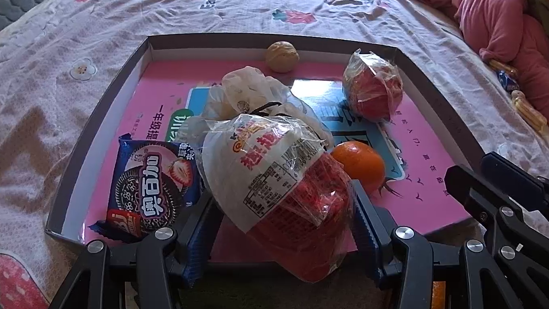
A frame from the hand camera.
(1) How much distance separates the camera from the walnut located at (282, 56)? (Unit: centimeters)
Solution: Approximately 24.3 centimeters.
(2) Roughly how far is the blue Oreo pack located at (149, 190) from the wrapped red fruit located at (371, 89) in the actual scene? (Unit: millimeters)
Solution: Approximately 164 millimeters.
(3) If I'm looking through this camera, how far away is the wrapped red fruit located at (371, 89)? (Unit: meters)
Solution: Approximately 0.183 meters.
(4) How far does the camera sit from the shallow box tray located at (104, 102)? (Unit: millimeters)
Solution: Approximately 157 millimeters.
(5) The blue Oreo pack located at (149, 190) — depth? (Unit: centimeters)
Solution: Approximately 10.8 centimeters.
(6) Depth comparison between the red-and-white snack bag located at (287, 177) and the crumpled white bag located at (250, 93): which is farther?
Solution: The crumpled white bag.
